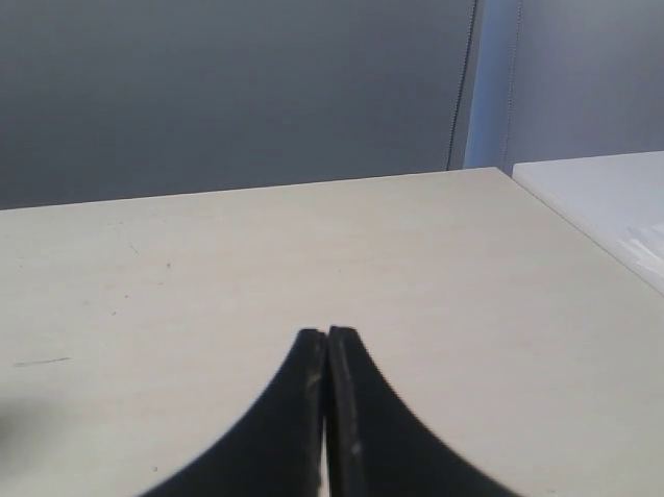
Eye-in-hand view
Please compute the straight-line distance between the point at (293,436) and the point at (42,119). Report lengths in centimetres. Format: JSON Answer: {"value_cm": 90.8}
Taking depth into account, what's the distance between the point at (155,365) and the point at (42,277), in centimetres? Format: JSON Answer: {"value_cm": 19.2}
The point at (591,28) is how far from the point at (304,112), in centimetres? Format: JSON Answer: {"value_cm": 50.4}
Distance from camera: which is greater, the point at (42,119) or the point at (293,436)? Format: JSON Answer: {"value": "point at (42,119)"}
How far off is the point at (30,395) from whoever took this picture, in centimetres? Format: JSON Answer: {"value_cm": 37.7}
Of the point at (304,112) and the point at (155,365), which one is farther from the camera? Format: JSON Answer: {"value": "point at (304,112)"}
